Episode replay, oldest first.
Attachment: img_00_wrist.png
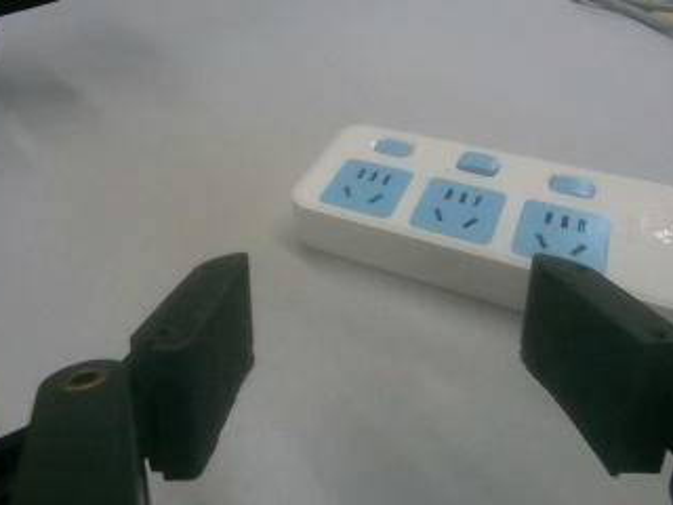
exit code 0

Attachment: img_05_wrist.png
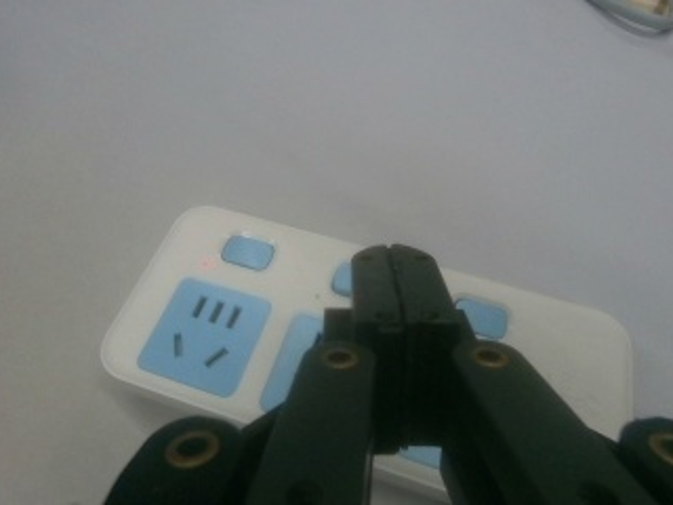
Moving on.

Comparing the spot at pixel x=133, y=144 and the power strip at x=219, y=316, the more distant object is the spot at pixel x=133, y=144.
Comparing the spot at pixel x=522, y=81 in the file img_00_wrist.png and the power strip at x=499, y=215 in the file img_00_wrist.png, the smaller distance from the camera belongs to the power strip at x=499, y=215 in the file img_00_wrist.png.
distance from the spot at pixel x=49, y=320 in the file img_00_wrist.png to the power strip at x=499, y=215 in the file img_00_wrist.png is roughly 0.20 m
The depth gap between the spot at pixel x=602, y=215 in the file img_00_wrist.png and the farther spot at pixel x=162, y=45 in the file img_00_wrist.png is 0.21 m.
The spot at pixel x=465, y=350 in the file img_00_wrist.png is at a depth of 0.18 m.
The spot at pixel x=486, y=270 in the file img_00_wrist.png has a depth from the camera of 0.18 m.
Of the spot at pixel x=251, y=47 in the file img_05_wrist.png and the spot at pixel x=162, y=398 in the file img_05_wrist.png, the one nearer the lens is the spot at pixel x=162, y=398 in the file img_05_wrist.png.
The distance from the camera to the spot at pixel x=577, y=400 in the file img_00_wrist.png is 0.08 m.
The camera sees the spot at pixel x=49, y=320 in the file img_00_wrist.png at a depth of 0.21 m.
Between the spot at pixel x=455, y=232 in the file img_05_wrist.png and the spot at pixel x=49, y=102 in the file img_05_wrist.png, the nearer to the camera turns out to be the spot at pixel x=455, y=232 in the file img_05_wrist.png.
